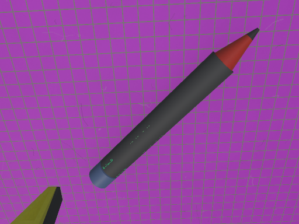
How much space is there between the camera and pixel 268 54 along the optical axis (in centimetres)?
16.1

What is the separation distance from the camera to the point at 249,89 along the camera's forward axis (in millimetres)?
172

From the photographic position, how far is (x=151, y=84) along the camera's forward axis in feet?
0.558

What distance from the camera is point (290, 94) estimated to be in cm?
17.4

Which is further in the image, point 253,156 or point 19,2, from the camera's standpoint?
point 253,156

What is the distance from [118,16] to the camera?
15.0 cm

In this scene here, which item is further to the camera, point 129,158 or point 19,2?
point 129,158

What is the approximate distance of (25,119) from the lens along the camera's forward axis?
0.181 m

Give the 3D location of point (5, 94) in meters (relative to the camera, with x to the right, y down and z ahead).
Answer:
(-0.089, -0.011, 0.172)

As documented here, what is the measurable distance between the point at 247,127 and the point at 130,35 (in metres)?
0.098

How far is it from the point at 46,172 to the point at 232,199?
0.467ft

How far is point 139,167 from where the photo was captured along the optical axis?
0.202 metres

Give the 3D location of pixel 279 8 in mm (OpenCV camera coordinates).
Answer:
(70, -55, 149)

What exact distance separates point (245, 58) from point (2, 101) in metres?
0.150

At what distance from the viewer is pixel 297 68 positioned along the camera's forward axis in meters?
0.166

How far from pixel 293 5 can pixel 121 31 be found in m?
0.093

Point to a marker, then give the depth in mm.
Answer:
(171, 110), 161 mm
